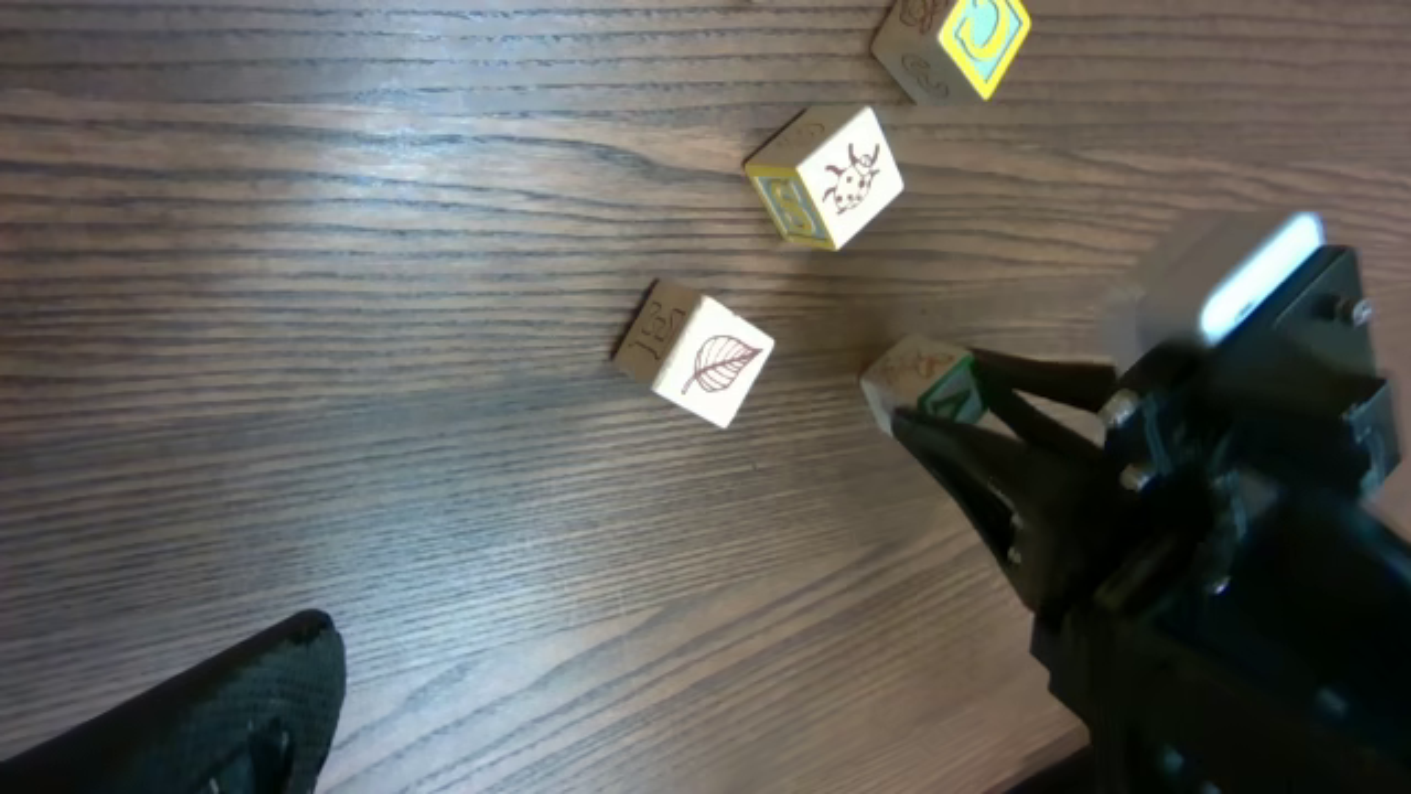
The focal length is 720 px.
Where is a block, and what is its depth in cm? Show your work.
Pixel: (825, 177)
Edges: (768, 211), (884, 144)
Apparent size = sqrt((884 - 768)**2 + (211 - 144)**2) = 134 px
True size ~ 4.0 cm
Depth = focal length * true size / apparent size = 720 * 4.0 / 134 = 21.5 cm
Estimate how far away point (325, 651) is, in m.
0.091
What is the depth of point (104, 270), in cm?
15.6
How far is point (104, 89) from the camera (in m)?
0.148
